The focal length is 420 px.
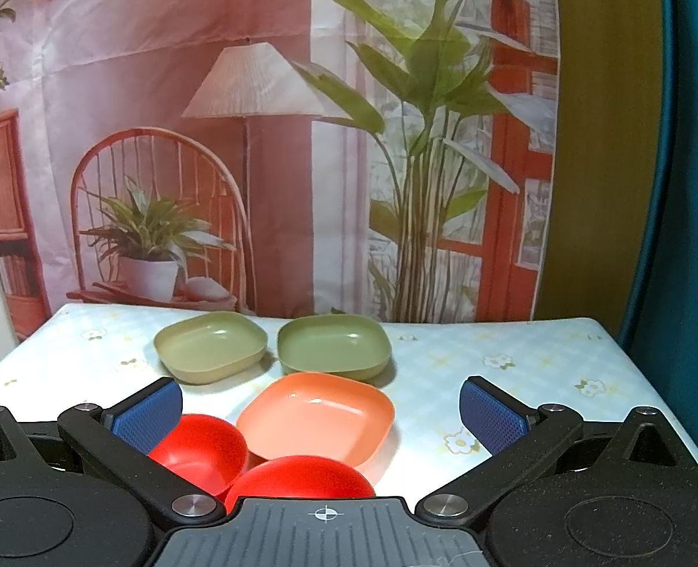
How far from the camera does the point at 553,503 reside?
0.180 ft

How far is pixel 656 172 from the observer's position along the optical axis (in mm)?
597

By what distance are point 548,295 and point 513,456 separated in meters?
0.702

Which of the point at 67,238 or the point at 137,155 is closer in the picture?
the point at 137,155

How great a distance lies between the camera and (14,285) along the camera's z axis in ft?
2.826

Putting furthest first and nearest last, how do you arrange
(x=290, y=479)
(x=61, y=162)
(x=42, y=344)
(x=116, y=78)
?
(x=61, y=162) → (x=116, y=78) → (x=42, y=344) → (x=290, y=479)

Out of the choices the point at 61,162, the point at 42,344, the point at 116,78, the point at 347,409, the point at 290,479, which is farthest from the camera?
the point at 61,162

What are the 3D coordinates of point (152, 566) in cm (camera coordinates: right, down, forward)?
(-2.5, 3.7, 4.3)

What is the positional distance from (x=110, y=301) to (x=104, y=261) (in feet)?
0.313

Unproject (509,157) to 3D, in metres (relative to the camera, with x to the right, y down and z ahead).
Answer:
(0.254, -0.195, 0.623)

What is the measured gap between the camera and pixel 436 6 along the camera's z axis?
1.796 ft

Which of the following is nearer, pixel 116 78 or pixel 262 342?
pixel 262 342

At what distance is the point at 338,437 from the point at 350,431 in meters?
0.015

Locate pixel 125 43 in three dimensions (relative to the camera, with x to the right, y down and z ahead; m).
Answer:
(-0.399, -0.439, 0.616)

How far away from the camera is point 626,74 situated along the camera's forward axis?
0.537 metres

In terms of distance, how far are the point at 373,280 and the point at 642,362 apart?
48.6 centimetres

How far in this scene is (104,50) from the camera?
0.624m

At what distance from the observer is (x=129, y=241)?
2.516ft

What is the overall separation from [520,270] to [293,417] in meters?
0.455

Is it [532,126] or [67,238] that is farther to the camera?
[67,238]

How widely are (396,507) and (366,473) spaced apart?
1.179ft

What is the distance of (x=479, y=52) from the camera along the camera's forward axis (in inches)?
22.33

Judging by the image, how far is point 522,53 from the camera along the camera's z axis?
0.556 metres
